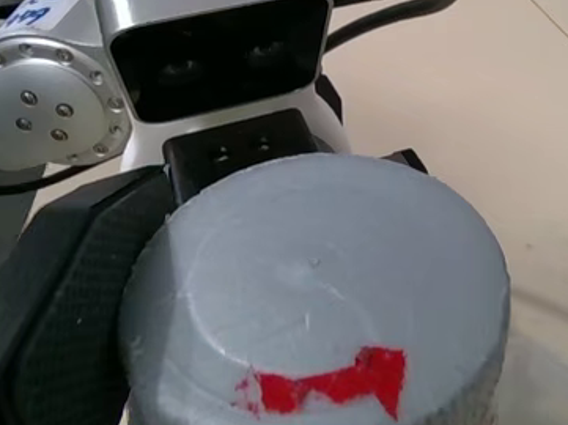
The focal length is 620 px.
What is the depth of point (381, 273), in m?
0.073
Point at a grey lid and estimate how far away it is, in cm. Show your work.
Pixel: (307, 260)
Endpoints: (120, 327), (507, 327)
Span in the image = 507 - 120 = 387 px
True span ≈ 4.4 cm
Distance from the camera = focal length * true span / span in the image = 620 * 4.4 / 387 = 7.0 cm
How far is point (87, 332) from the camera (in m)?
0.064
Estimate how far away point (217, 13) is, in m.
0.107
